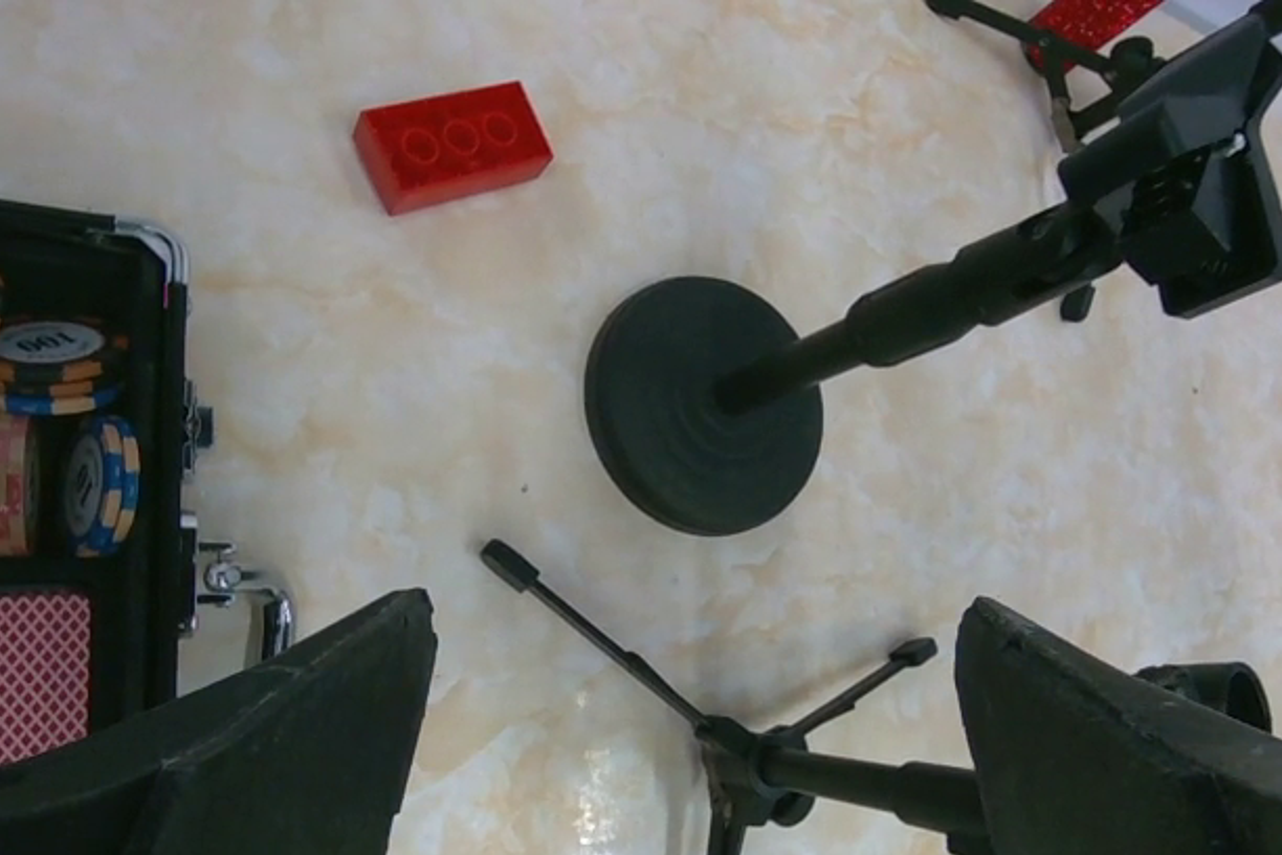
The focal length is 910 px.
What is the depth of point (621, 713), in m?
0.351
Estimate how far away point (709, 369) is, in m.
0.369
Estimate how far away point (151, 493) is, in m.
0.247
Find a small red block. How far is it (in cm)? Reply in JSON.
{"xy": [451, 145], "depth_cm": 32.6}
